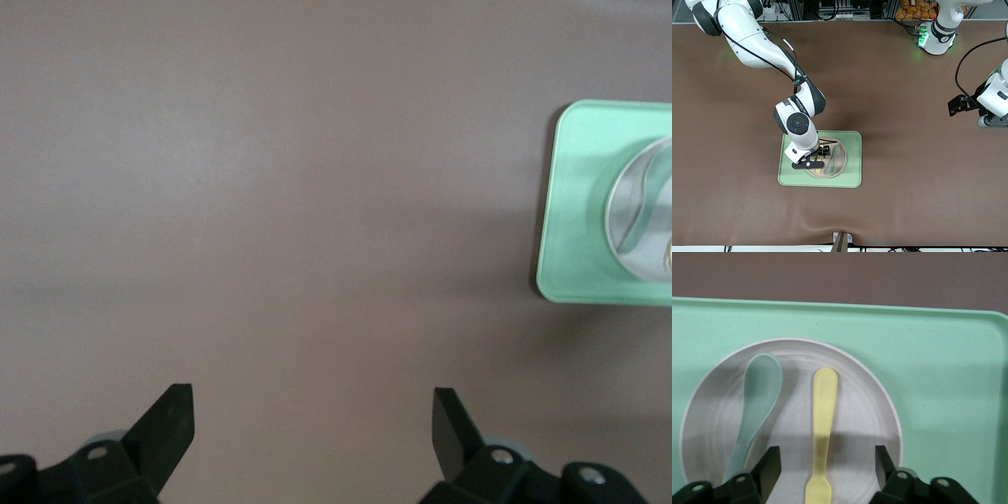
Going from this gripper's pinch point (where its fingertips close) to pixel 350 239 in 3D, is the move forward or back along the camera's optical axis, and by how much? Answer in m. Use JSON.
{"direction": "forward", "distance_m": 0.385}

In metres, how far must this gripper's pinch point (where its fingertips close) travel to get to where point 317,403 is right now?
0.453

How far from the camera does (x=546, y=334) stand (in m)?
0.579

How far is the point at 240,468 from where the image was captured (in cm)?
60.7

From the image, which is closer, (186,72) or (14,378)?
(186,72)

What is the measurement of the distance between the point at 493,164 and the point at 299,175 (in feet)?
0.837

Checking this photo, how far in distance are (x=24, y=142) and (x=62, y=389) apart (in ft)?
1.130

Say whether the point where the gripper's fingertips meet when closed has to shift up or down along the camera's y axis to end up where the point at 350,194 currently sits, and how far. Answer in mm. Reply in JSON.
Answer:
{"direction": "up", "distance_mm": 145}

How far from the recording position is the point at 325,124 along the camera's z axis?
52.2cm

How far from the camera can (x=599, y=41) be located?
51.1 centimetres

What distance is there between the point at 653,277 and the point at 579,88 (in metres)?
0.269

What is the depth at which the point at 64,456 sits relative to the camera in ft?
1.962

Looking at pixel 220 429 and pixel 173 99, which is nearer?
pixel 173 99

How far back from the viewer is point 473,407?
59.7 centimetres

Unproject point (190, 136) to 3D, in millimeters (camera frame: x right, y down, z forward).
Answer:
(-191, -155, 522)

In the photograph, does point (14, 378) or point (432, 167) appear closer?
point (432, 167)

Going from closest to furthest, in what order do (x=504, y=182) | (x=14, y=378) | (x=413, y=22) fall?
(x=413, y=22)
(x=504, y=182)
(x=14, y=378)

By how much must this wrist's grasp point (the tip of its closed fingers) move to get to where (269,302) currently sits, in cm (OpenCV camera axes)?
(-8.6, 0.2, 39.9)

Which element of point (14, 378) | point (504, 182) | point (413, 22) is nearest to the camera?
point (413, 22)

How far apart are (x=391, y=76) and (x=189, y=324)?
1.404ft

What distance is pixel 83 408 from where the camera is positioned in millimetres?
585

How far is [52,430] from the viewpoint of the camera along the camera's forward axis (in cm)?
59.0

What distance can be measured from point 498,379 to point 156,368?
49.3 centimetres

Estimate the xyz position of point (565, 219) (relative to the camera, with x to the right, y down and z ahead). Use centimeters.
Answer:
(30.5, -5.1, 54.5)

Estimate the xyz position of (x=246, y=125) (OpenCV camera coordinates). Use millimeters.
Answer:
(-118, -168, 521)

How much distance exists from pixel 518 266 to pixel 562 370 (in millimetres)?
174

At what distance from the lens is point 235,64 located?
0.507 metres
